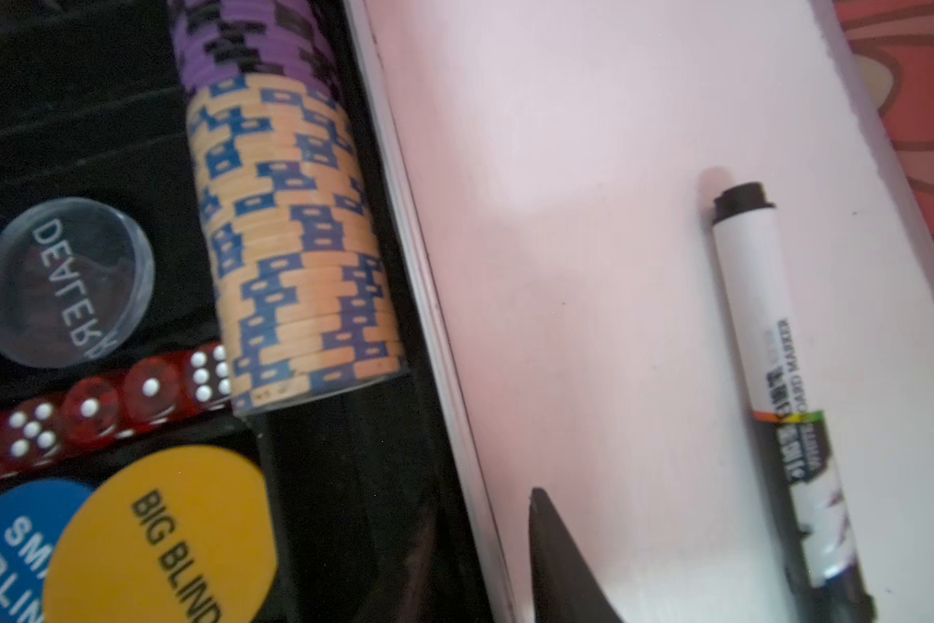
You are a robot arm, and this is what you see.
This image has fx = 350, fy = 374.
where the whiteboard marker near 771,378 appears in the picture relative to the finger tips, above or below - Above
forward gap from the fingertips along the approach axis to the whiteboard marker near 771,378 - 24mm
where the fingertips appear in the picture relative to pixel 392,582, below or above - Above
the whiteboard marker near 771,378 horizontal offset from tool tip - Right by 86mm
